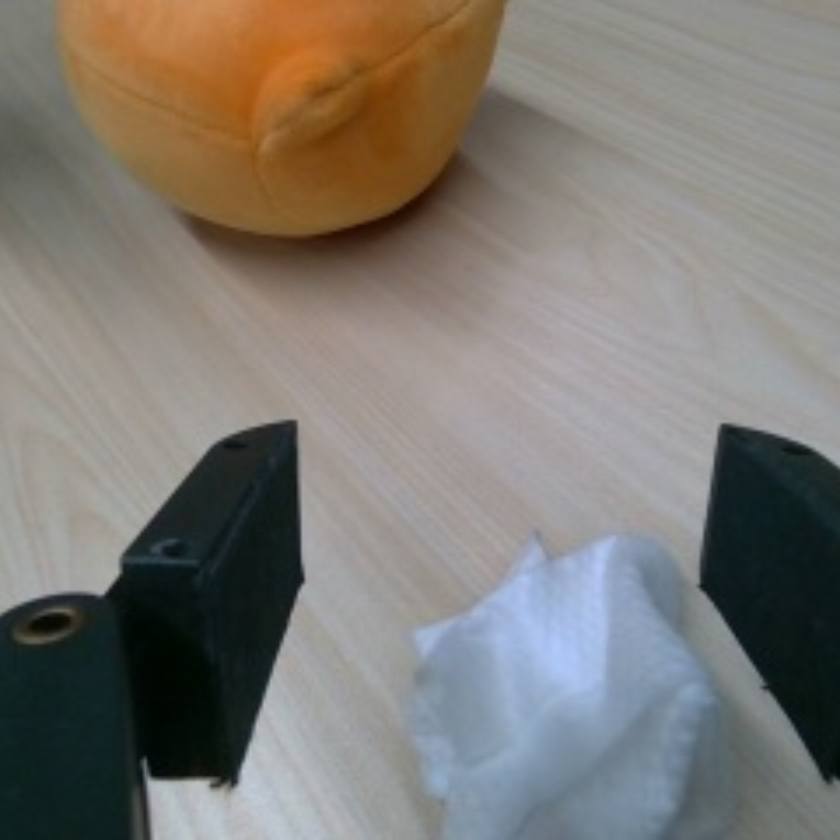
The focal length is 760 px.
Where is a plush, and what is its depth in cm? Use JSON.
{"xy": [285, 110], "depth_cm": 20.0}
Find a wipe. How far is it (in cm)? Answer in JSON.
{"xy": [561, 705], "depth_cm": 13.8}
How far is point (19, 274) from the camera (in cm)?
29.6
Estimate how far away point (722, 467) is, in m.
0.102
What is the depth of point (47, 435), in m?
0.238
